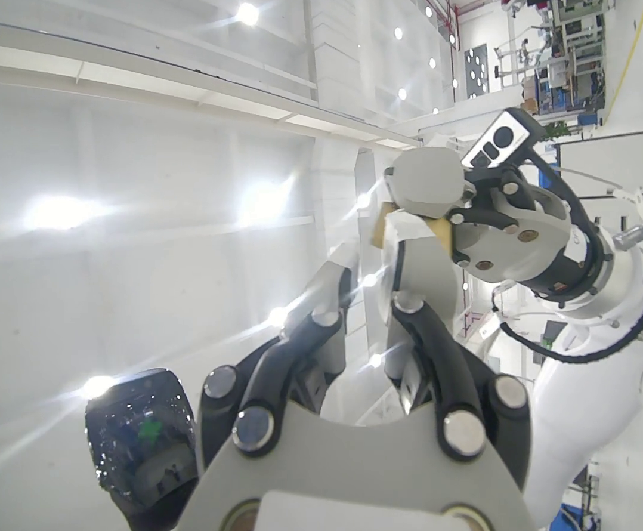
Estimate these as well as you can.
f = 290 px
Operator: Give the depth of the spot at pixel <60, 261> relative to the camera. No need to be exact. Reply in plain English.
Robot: Somewhere near 2.2 meters.
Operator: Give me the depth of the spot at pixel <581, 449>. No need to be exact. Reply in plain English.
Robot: The camera is 0.3 meters from the spot at pixel <581, 449>.
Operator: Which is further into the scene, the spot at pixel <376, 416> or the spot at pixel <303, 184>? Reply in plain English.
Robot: The spot at pixel <376, 416>, I'd say.
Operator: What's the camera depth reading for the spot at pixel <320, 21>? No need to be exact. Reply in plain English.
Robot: I'd say 3.5 meters.
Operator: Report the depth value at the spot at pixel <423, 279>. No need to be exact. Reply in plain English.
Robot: 0.1 meters.
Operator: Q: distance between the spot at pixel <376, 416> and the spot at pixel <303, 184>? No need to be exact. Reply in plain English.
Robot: Around 4.0 meters.
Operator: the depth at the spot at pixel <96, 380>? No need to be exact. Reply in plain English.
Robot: It's about 2.3 meters away.
